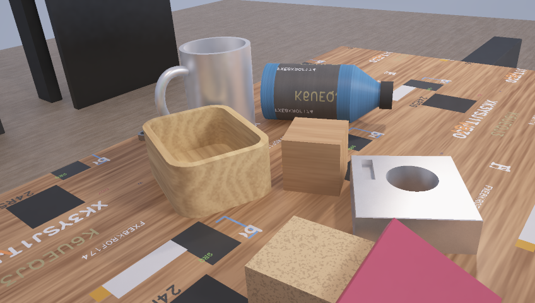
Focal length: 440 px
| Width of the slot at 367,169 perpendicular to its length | 0.9 centimetres |
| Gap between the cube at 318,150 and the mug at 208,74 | 7.9 centimetres |
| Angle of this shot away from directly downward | 63 degrees |
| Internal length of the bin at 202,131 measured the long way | 10.0 centimetres |
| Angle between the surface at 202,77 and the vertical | 0 degrees |
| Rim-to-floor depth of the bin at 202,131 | 4.0 centimetres |
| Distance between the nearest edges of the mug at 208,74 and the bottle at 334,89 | 0.7 centimetres |
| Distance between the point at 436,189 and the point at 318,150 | 9.3 centimetres |
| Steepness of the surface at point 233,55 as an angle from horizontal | 90 degrees |
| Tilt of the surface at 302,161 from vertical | 0 degrees |
